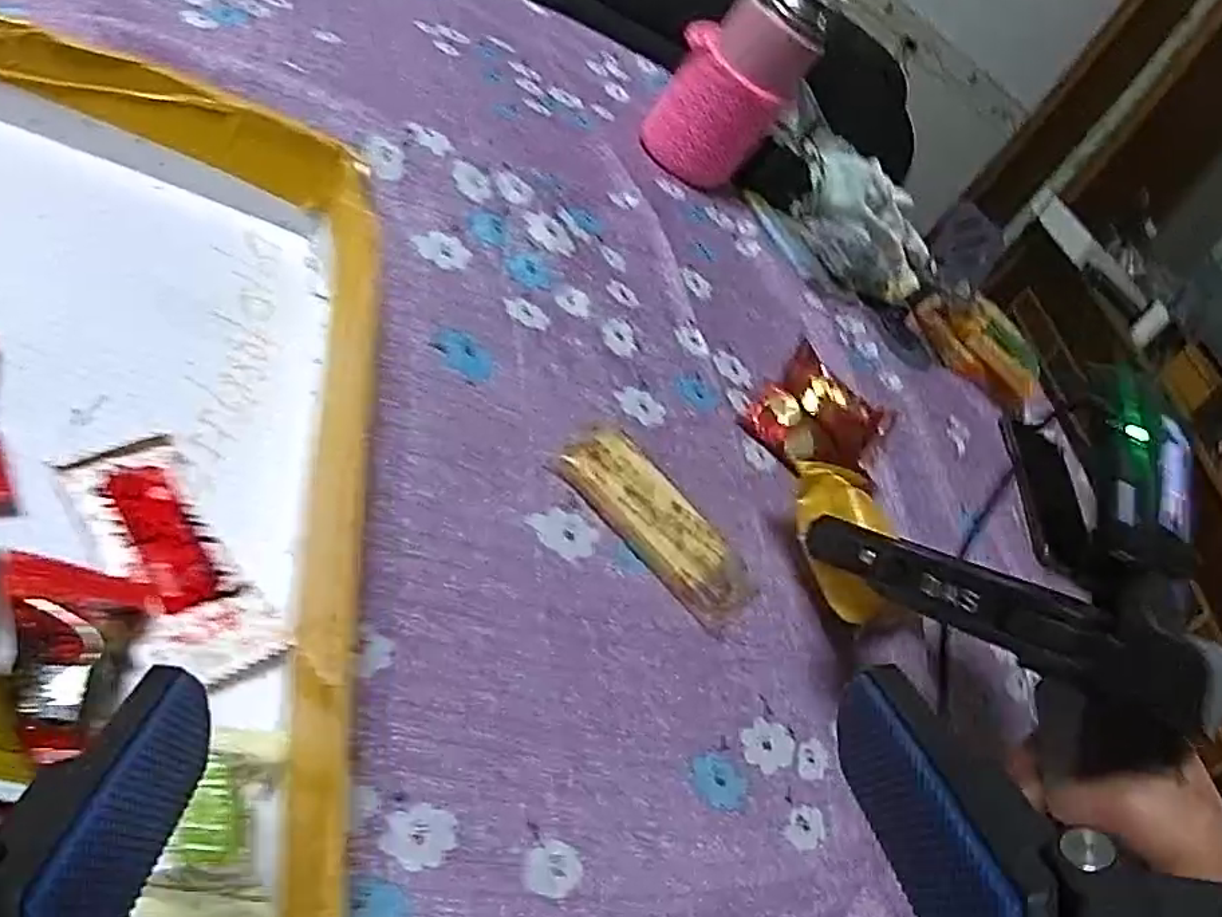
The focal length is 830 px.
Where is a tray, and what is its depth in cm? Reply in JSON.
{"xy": [168, 259], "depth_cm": 26.6}
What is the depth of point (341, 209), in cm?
29.2
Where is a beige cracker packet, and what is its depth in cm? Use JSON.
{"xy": [599, 465], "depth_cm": 31.2}
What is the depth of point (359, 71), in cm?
44.0
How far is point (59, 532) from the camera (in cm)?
18.8
